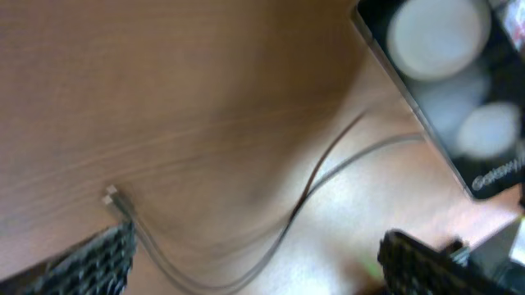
[request] What lateral and vertical jog brings the TCP onto the line toward the phone in mm? Positive means right and up.
[reply] [112, 59]
[request] How far forward must the end effector still travel before its fingertips draw level with the phone in mm?
[reply] 103
